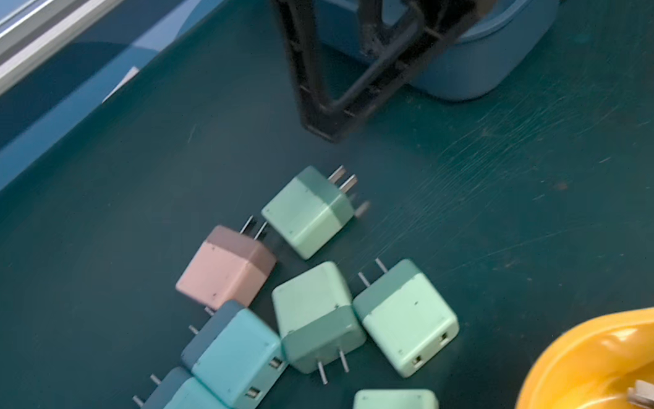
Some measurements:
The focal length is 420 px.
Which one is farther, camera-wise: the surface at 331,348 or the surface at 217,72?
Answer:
the surface at 217,72
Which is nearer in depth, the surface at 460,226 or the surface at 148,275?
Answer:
the surface at 460,226
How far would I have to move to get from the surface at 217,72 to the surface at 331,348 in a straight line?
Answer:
277 mm
